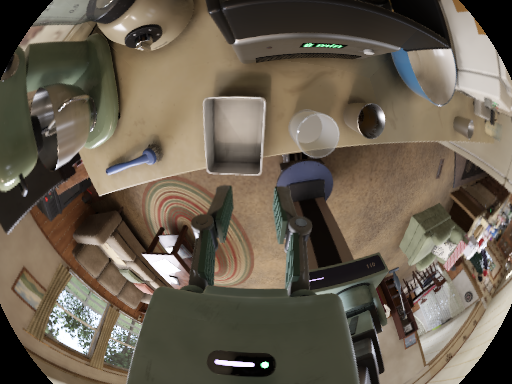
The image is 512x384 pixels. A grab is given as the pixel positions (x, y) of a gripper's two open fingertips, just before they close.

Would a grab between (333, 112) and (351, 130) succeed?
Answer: No

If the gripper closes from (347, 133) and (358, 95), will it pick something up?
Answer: Yes

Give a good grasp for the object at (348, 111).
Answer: [[347, 134], [358, 95]]

